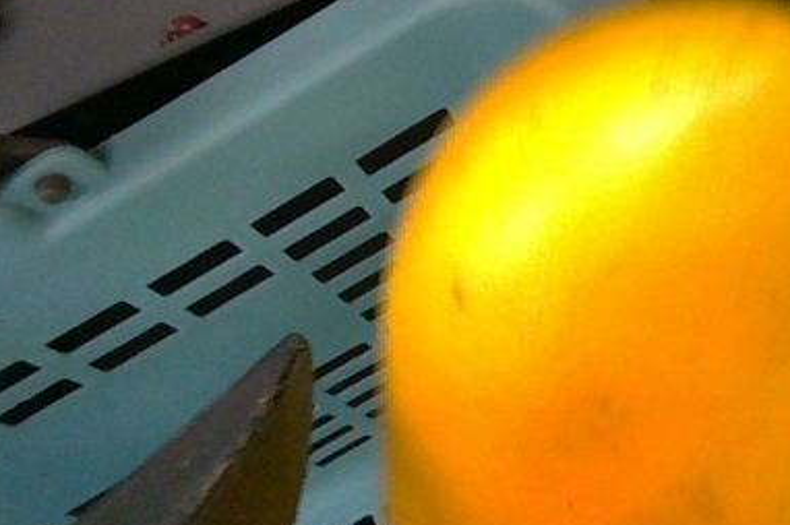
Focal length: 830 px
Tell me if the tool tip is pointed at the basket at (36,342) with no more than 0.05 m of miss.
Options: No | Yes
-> No
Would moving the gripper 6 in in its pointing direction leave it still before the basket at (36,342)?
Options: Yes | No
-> No
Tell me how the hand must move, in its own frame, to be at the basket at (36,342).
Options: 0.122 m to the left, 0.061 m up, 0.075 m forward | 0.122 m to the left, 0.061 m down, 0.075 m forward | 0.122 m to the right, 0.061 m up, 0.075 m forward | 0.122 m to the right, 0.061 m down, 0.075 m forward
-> 0.122 m to the left, 0.061 m down, 0.075 m forward
